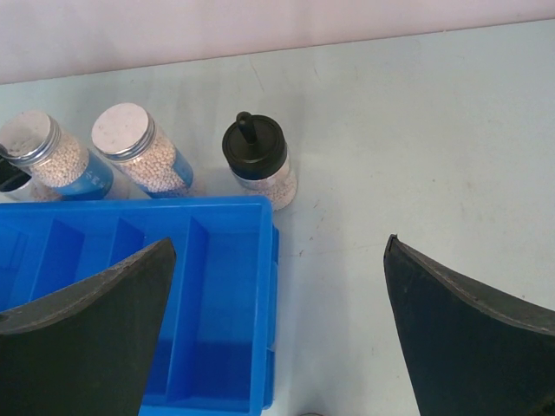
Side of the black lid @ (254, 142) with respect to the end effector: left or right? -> left
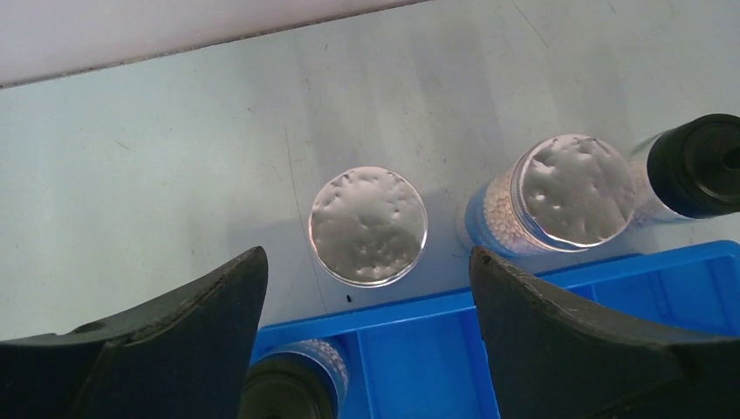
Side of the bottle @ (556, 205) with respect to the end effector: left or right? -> right
